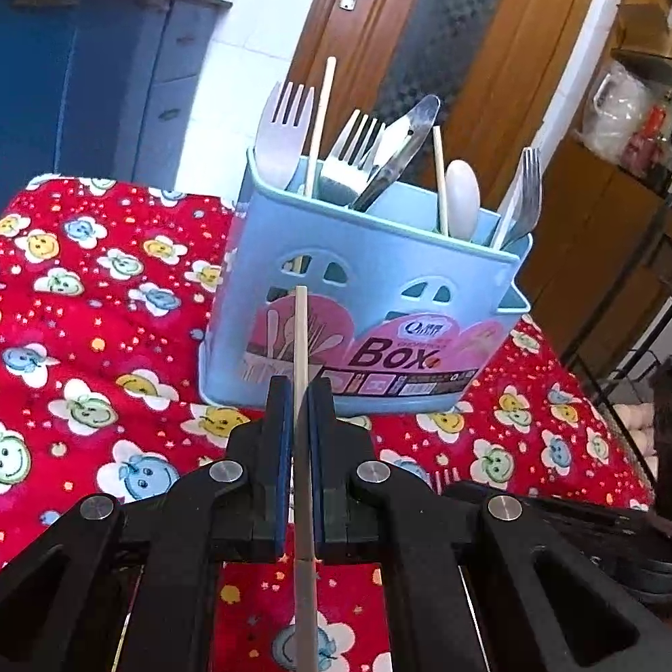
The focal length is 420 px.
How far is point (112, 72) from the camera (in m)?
0.73
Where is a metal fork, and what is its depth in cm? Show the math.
Location: (348, 165)
Edges: (330, 150), (371, 170)
Span in the image = sqrt((371 - 330)^2 + (170 - 150)^2) = 46 px
Physical span ≈ 2.4 cm
Depth = focal length * physical span / span in the image = 420 * 2.4 / 46 = 21.9 cm
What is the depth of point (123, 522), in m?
0.06
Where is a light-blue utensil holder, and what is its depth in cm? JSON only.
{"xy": [378, 264], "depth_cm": 18.7}
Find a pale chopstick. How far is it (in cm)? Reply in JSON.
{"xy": [442, 205], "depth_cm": 24.3}
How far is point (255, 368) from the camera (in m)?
0.22
